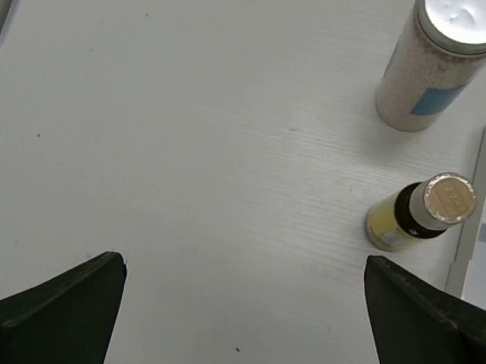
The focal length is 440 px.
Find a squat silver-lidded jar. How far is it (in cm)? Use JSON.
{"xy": [471, 1], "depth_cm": 24.0}
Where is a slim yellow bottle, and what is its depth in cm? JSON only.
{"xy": [414, 216], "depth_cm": 24.8}
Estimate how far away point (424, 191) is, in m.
0.227
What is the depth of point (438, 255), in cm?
36.7
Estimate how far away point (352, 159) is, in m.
0.384
